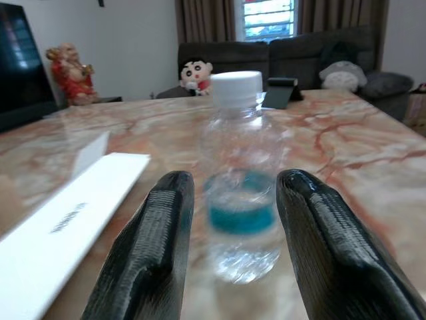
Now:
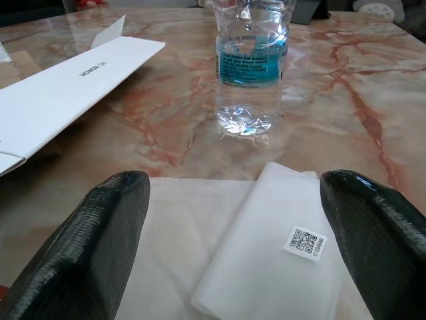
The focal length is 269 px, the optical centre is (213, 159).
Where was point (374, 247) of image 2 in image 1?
on the gripper
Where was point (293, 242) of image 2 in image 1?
out of view
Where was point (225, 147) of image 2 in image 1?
[224, 301]
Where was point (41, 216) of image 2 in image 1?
out of view
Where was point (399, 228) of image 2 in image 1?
on the gripper
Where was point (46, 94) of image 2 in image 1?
[10, 275]
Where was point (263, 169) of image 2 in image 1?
out of view
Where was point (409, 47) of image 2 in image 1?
[387, 127]
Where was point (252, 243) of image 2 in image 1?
out of view
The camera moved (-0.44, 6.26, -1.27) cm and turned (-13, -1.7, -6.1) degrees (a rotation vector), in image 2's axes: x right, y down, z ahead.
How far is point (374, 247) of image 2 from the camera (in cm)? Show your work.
Match in image 1: it moves with the camera, so can't triangulate
Estimated depth ≈ 6.8 cm
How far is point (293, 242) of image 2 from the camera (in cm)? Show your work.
Match in image 1: out of view, so can't triangulate
Estimated depth ≈ 13.2 cm
